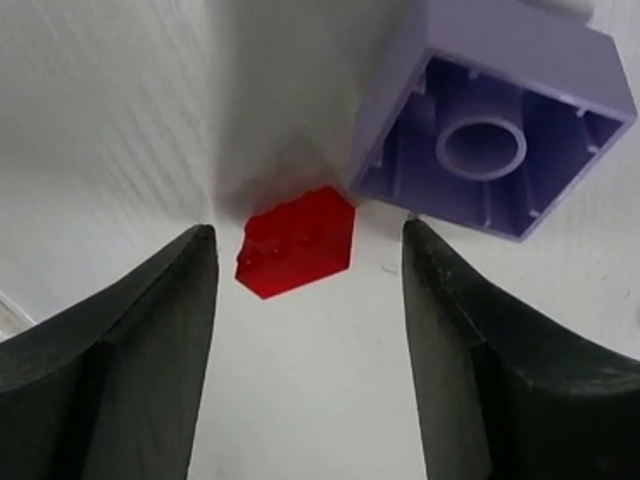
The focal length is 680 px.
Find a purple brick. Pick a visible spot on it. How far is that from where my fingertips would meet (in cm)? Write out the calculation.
Where the fingertips would meet: at (309, 238), depth ≈ 14.9 cm
Purple brick: at (495, 101), depth ≈ 9.7 cm
Ahead = object depth - fingertip depth = 9.7 - 14.9 = -5.2 cm
Right of the fingertips ≈ 2.8 cm
Down from the fingertips ≈ -2.6 cm
Distance = sqrt(ahead^2 + right^2 + down^2) = sqrt((-5.2)^2 + 2.8^2 + (-2.6)^2) = 6.5 cm
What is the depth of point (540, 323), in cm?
8.9
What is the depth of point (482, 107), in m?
0.10
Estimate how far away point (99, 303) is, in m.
0.10
